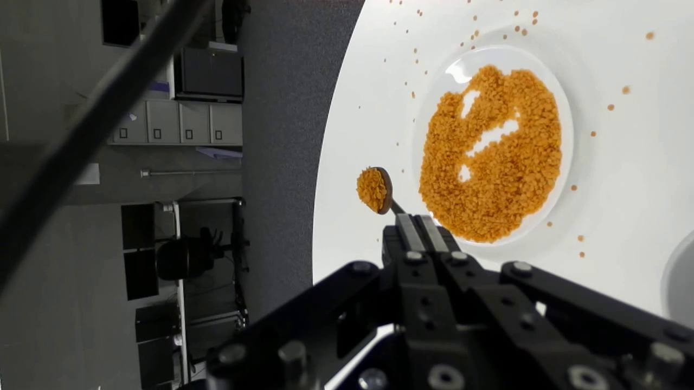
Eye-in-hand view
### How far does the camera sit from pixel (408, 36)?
About 0.46 meters.

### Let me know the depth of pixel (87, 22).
About 3.69 meters.

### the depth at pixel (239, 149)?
About 4.22 meters.

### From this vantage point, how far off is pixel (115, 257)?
About 4.09 meters.

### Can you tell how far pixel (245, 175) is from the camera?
About 4.17 meters.

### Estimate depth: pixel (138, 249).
About 4.15 meters.

